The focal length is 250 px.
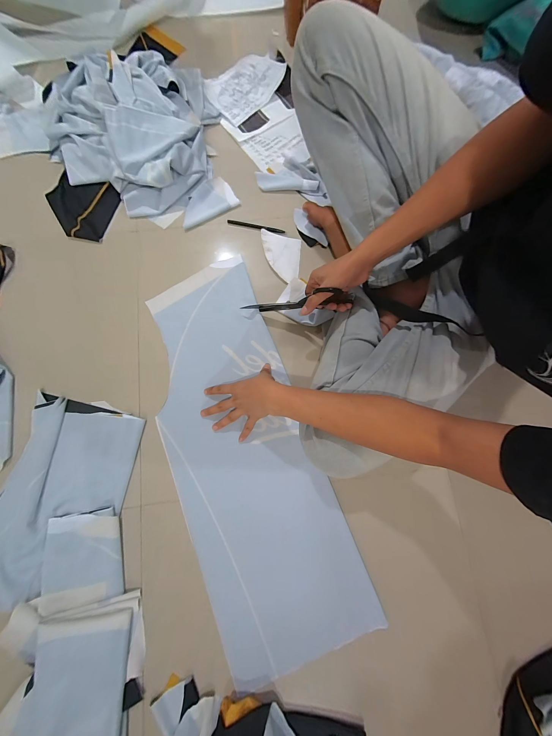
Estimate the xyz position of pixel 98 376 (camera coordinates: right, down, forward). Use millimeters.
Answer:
(-384, 19, 538)

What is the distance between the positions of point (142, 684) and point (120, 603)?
0.461 feet

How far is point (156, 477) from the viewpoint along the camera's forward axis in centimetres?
49.8

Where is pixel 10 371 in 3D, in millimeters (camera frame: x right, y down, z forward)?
(-558, 8, 522)

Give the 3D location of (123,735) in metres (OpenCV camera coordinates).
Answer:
(-0.253, 0.609, 0.411)

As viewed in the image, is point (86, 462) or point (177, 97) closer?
point (86, 462)

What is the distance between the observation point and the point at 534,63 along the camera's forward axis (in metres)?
0.214

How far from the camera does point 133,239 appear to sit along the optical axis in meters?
0.594

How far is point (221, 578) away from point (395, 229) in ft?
2.152

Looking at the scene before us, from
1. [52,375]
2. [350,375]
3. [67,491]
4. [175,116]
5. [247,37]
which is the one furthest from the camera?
[247,37]

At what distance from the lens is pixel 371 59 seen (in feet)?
1.136

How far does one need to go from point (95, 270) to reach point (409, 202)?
65.1 cm

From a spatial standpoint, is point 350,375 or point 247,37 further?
point 247,37

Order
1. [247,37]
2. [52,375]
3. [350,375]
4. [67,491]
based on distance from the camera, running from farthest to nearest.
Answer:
[247,37] → [52,375] → [67,491] → [350,375]

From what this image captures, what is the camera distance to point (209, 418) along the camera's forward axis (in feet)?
1.652

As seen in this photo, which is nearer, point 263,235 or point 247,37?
point 263,235

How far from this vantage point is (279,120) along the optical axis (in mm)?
654

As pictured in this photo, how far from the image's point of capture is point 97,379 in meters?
0.536

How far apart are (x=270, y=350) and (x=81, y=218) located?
0.543 metres

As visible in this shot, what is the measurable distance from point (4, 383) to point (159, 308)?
348 mm

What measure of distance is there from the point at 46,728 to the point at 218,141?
122.1 cm

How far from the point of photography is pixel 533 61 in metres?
0.213

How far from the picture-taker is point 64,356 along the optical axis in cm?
54.2
